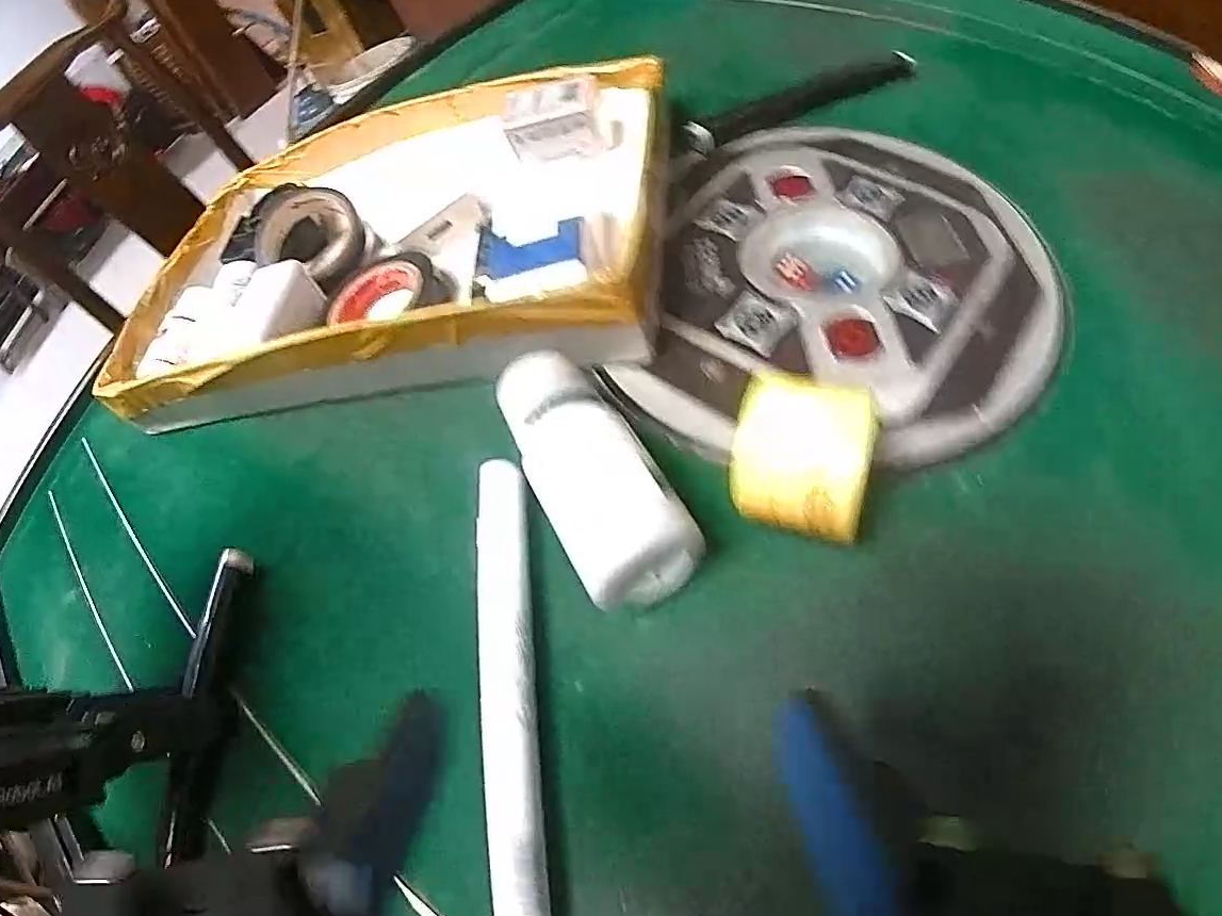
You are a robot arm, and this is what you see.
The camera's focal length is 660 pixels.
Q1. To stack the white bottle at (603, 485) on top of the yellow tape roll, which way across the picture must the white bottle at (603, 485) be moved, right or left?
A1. right

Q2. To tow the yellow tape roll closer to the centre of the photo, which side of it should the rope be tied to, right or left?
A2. left

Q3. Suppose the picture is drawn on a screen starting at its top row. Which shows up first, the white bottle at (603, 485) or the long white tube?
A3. the white bottle

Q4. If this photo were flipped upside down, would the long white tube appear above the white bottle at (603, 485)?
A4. yes

